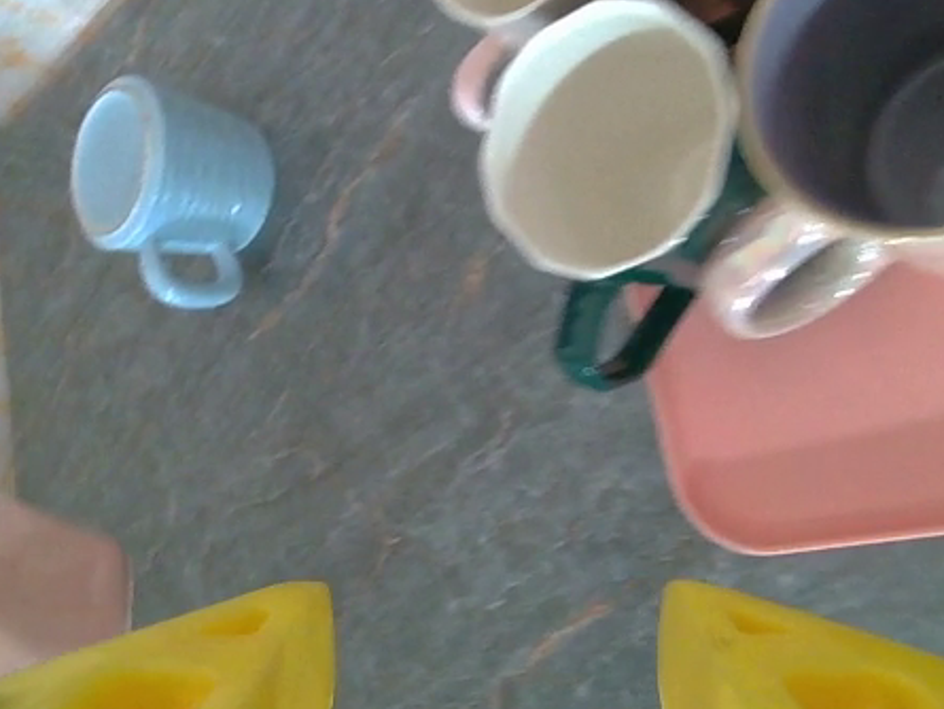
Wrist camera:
Input: Does the handle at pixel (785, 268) have to shift right or left so it's in the horizontal middle of the photo? Answer in JSON.
Output: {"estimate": "left"}
Input: Quick one: is the mug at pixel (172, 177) right or left of the gripper in the frame? Answer in JSON.
Output: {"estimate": "left"}
Input: Looking at the handle, would the mug have to come closer to the camera or go farther from it to end up there? Answer in JSON.
Output: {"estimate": "closer"}
